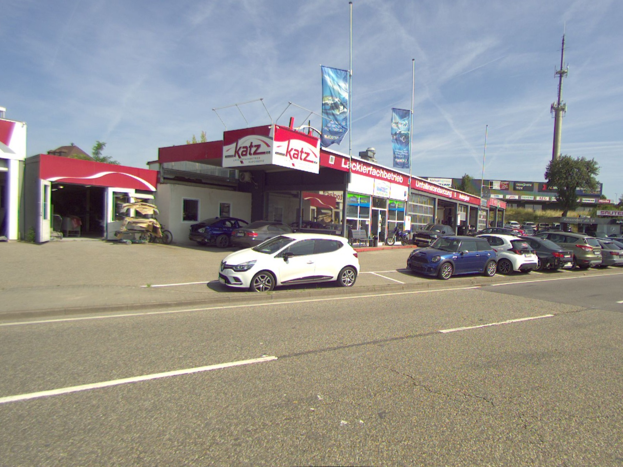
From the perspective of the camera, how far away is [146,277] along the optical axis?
11.1m

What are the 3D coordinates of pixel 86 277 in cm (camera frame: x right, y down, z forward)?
(-598, 114, 1065)

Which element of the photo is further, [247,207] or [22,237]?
[247,207]

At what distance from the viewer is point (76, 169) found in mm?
17299

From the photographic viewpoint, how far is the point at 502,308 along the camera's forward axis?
8.06 meters

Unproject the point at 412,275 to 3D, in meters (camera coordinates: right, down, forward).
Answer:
(3.56, 1.41, 13.26)

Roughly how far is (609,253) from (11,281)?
932 inches

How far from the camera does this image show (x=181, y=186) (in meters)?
20.1

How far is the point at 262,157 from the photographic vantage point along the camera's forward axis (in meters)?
15.5

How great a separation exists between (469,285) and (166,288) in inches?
338

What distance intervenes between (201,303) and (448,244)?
1061 centimetres

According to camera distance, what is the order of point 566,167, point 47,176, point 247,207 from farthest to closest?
point 566,167
point 247,207
point 47,176

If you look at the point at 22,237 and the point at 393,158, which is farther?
the point at 393,158

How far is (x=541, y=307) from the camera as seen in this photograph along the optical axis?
8217mm

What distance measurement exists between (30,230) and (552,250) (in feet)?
71.9

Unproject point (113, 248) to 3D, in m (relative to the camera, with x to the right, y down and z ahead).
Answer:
(-7.78, 0.58, 15.67)

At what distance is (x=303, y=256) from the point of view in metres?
10.4

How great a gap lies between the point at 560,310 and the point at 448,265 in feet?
18.4

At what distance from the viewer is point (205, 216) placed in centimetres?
2122

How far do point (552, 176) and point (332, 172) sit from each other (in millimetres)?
74408

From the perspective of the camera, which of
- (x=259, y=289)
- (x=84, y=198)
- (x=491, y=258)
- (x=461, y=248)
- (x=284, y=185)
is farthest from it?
(x=84, y=198)

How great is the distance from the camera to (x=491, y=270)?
1486 cm

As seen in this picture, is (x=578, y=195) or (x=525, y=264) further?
(x=578, y=195)
